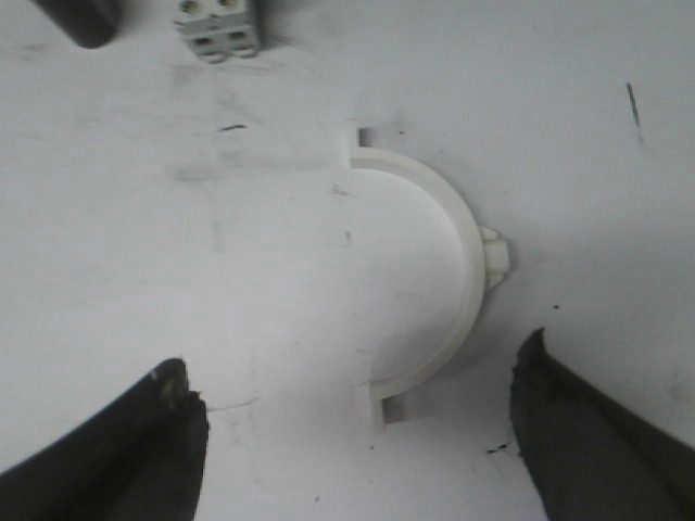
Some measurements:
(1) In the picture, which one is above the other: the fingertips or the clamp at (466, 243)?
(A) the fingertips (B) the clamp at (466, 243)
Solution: (B)
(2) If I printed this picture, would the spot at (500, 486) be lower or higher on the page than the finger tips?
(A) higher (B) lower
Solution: (B)
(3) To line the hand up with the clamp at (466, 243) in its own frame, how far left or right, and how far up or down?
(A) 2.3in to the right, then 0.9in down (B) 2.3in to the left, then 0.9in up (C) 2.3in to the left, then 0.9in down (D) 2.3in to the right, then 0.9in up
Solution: (A)
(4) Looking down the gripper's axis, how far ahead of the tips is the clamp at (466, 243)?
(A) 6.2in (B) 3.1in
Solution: (A)
